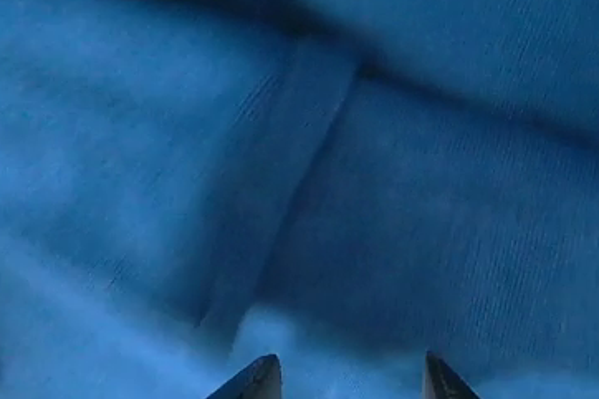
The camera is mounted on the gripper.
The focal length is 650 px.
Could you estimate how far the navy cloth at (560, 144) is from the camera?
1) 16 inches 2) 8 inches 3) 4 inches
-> 3)
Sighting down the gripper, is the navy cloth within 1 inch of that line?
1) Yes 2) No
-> 2)
